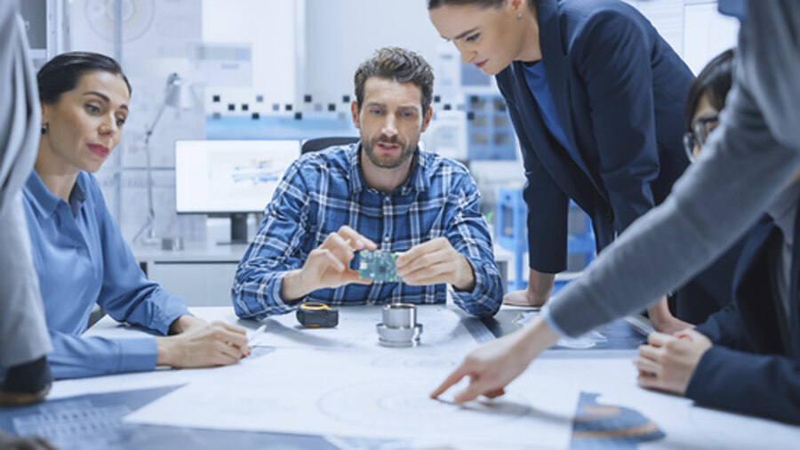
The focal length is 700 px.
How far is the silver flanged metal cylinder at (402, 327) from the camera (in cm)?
139.8
